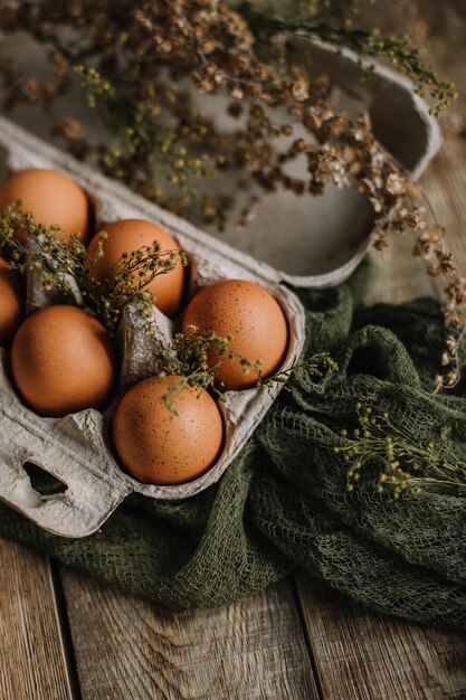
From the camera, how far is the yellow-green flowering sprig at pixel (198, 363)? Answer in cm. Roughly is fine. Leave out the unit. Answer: 46
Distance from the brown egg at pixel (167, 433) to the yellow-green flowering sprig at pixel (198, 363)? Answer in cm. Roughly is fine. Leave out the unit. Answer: 3
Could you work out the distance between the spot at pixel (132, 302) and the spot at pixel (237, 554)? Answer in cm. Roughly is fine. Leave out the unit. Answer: 12
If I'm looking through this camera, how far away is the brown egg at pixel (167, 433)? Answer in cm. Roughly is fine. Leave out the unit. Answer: 45
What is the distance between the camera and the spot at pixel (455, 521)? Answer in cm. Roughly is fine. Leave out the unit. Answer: 47
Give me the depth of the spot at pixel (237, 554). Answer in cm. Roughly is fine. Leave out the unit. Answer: 48
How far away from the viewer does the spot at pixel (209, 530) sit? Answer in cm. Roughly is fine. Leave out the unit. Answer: 47
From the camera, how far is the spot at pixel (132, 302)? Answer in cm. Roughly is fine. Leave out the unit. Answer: 46
